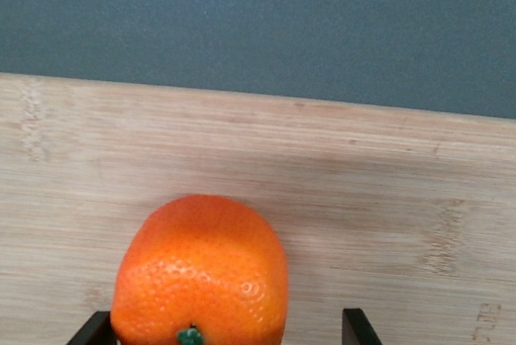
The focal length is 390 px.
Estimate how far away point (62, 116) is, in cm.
16.3
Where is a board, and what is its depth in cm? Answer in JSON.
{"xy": [421, 219], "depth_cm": 17.3}
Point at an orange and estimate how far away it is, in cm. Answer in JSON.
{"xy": [199, 307], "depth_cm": 12.5}
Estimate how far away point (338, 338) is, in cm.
19.1
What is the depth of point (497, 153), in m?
0.164
